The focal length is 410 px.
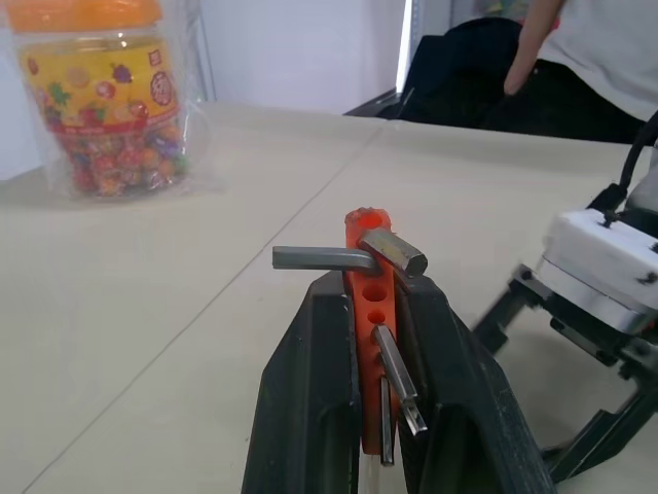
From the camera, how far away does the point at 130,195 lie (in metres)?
0.419

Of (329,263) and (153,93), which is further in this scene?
(153,93)

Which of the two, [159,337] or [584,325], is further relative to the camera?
[159,337]

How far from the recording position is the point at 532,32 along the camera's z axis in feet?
2.470

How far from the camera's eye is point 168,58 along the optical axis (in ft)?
1.376

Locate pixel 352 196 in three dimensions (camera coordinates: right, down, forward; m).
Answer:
(0.025, -0.057, 0.435)

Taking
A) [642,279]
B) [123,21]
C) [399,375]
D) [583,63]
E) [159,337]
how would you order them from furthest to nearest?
[583,63] → [123,21] → [159,337] → [642,279] → [399,375]

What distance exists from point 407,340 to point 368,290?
0.013 m

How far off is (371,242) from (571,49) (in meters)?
0.905

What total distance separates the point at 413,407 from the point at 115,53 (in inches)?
16.47

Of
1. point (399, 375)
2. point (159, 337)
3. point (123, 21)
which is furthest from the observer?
point (123, 21)

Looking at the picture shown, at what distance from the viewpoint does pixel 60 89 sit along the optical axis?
1.184ft

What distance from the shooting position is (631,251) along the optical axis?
0.130 m

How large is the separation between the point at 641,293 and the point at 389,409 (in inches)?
4.44

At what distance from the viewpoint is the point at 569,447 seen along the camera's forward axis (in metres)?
0.165

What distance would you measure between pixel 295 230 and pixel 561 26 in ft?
2.450

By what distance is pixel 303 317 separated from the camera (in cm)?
7.1

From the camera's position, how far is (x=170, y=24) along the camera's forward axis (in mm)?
424

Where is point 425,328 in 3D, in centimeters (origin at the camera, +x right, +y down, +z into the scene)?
(1.6, 1.3, 6.8)

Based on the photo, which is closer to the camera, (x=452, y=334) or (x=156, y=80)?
(x=452, y=334)

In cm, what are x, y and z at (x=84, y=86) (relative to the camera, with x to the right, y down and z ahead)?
(-22.0, -14.7, 36.3)

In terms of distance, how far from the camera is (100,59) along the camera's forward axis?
1.177 ft

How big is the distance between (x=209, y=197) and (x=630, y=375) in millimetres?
385
